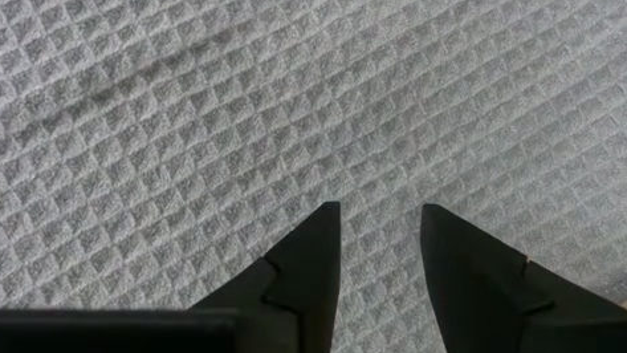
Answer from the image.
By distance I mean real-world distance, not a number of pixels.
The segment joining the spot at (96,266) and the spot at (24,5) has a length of 8.3 cm.
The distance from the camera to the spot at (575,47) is 14.8 cm.
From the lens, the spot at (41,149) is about 13.6 cm away.
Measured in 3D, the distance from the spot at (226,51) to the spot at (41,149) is 6.4 cm.
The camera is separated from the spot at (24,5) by 13.6 cm.
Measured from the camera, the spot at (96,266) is 13.7 cm away.
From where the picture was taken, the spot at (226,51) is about 14.0 cm away.
